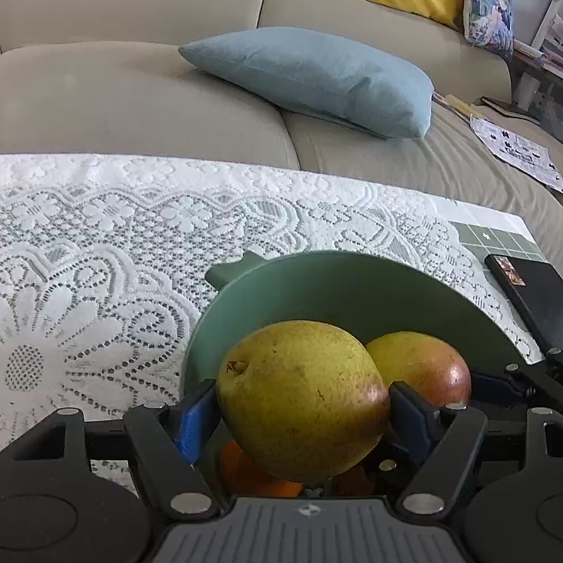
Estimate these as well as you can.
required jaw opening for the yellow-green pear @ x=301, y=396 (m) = 0.05
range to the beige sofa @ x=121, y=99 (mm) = 487
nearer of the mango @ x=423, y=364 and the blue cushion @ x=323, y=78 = mango
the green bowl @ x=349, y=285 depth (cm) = 24
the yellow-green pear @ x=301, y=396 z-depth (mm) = 116
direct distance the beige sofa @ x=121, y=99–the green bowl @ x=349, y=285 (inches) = 19
